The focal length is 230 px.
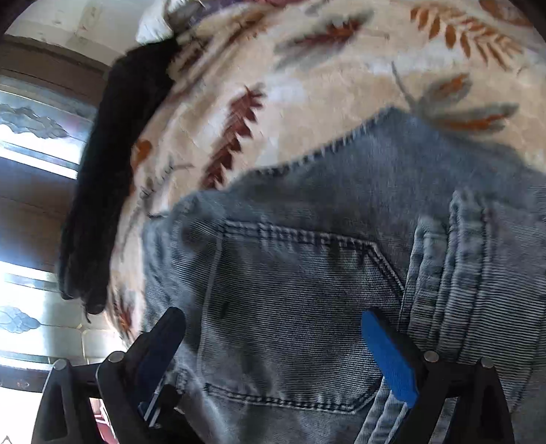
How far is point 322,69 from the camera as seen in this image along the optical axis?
0.613ft

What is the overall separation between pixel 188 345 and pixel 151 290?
0.10 metres

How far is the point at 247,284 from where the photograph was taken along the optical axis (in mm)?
126

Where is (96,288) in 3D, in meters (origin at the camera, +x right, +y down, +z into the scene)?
(-0.355, 0.124, 0.340)

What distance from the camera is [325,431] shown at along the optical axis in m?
0.08

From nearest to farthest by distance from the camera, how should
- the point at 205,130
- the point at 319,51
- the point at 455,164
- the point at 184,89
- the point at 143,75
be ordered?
the point at 455,164 < the point at 319,51 < the point at 205,130 < the point at 184,89 < the point at 143,75

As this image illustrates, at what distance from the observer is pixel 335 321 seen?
0.10m

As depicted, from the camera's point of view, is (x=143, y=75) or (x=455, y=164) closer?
(x=455, y=164)

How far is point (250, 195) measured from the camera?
144 mm

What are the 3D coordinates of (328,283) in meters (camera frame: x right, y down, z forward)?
(0.029, 0.031, 0.112)

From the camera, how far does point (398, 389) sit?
0.06m

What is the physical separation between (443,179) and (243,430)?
18.7cm

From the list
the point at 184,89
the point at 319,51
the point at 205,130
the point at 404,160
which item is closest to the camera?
the point at 404,160

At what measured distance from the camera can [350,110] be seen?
0.518ft

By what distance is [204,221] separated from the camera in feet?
0.50

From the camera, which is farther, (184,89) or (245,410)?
(184,89)

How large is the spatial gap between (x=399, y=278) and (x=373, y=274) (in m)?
0.01

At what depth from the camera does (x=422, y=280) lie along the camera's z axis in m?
0.09

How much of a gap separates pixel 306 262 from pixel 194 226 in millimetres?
83

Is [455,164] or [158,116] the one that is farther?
[158,116]

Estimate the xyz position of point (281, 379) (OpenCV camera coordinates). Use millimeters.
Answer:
(5, 84, 101)

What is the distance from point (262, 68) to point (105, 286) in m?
0.46

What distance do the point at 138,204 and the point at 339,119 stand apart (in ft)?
1.10
